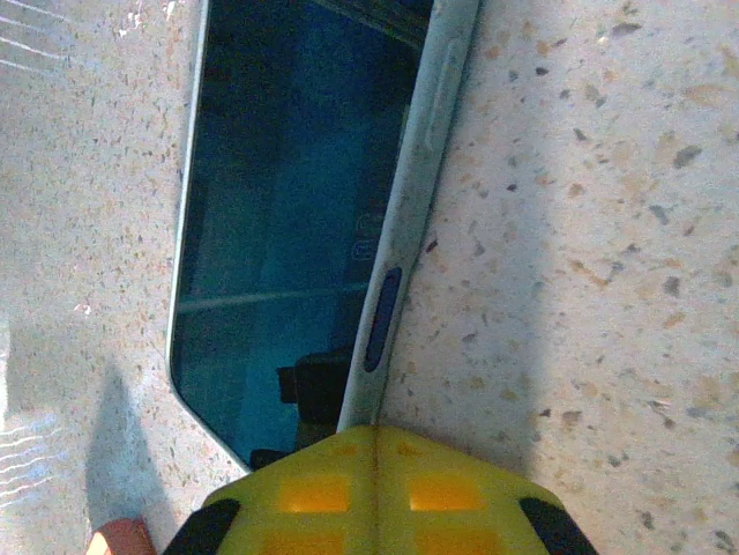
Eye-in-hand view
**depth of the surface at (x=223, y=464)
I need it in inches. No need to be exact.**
That's 5 in.

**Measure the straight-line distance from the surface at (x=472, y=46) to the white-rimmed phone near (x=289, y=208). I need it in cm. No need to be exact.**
My estimate is 5 cm.

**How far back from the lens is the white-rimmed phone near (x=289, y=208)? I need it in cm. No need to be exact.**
It's about 11 cm away.

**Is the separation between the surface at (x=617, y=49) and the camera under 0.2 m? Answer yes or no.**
Yes.

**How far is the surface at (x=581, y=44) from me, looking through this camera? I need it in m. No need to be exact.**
The depth is 0.07 m.

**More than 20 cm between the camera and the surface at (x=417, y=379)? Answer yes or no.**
No.

